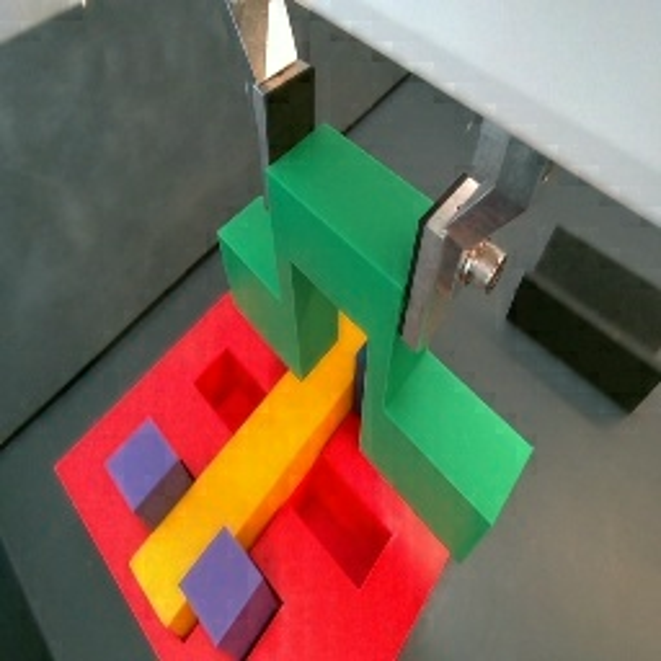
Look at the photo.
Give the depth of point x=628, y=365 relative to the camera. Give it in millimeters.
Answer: approximately 328 millimeters
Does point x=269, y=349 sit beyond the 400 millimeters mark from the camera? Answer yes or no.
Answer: no
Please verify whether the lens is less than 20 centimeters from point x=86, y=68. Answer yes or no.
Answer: no
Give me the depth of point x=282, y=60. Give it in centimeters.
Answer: approximately 14.5 centimeters
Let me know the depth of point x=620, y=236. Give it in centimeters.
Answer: approximately 44.3 centimeters
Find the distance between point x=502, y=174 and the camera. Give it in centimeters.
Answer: approximately 9.4 centimeters
